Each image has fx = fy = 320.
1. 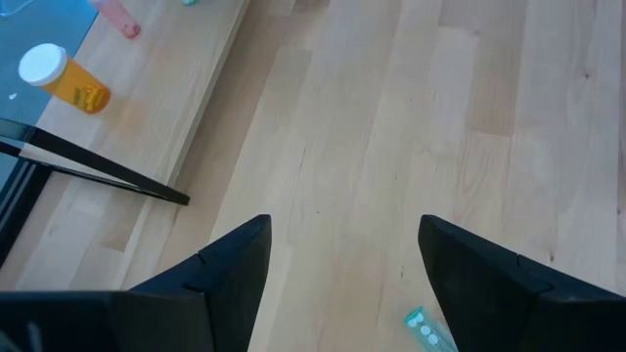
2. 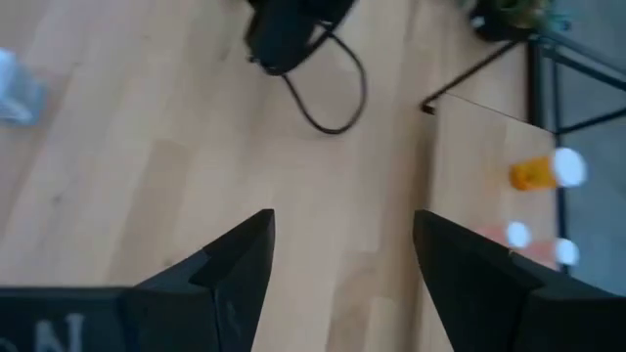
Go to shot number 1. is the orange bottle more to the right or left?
left
